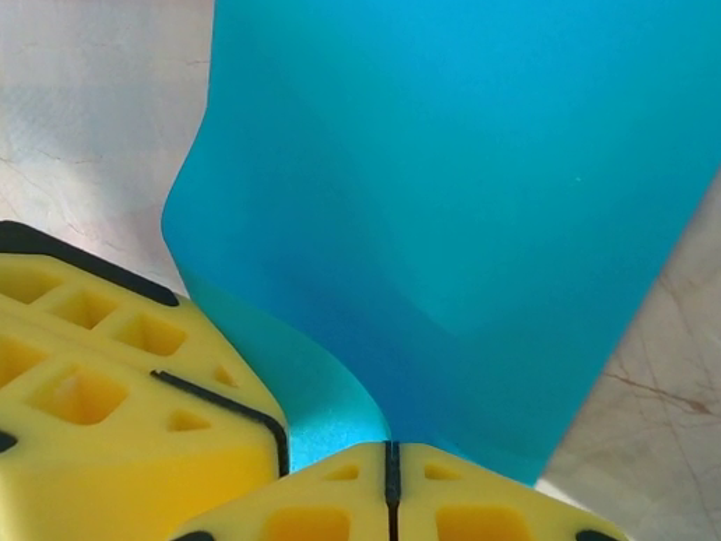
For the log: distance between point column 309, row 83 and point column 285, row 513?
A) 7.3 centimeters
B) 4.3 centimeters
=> A
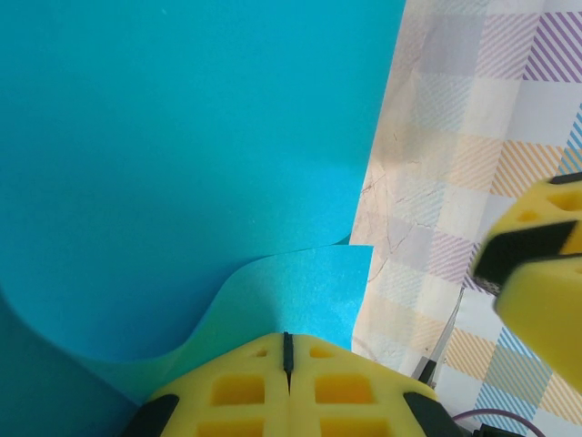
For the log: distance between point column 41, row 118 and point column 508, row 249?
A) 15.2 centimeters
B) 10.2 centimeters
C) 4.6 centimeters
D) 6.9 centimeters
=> B
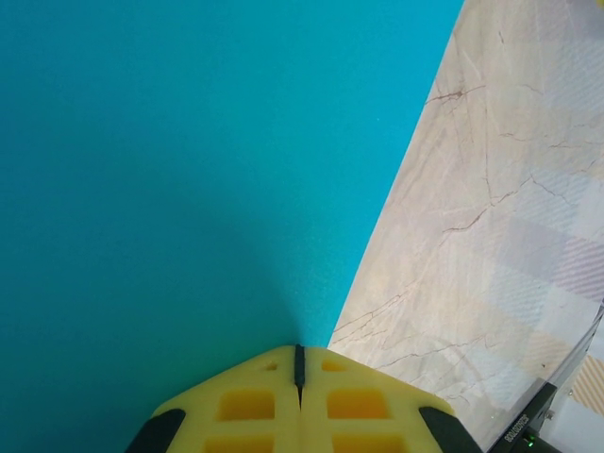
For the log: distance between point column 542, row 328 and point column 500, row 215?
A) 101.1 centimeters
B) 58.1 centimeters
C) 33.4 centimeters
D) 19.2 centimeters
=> D
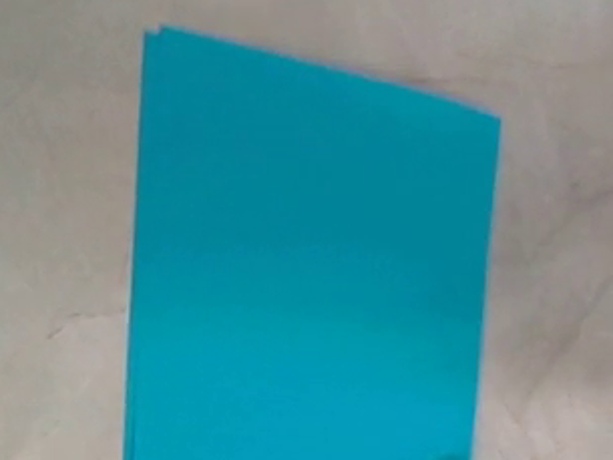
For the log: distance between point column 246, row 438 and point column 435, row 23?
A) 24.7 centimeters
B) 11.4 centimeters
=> B
